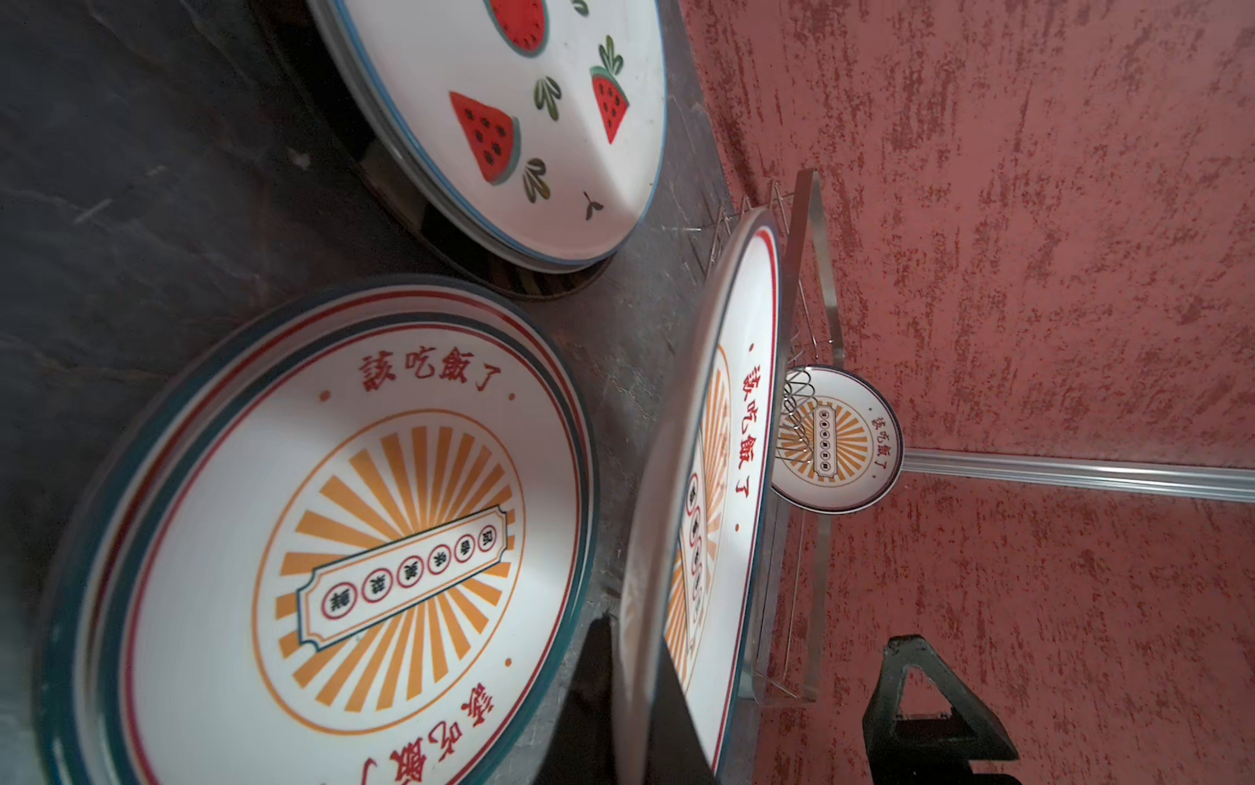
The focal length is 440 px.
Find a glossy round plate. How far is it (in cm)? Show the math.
Pixel: (838, 443)
Opposite edges: (833, 514), (847, 372)
Size in the image = √((847 - 833)² + (514 - 372)²) = 143 px
Actual size ≈ 17.2 cm
Distance from the camera = focal length × actual size / size in the image = 440 × 17.2 / 143 = 52.9 cm
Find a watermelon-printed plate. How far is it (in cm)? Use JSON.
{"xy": [512, 96], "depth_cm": 20.0}
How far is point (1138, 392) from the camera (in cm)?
59.8
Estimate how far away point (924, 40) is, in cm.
39.1
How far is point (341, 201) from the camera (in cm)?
16.6
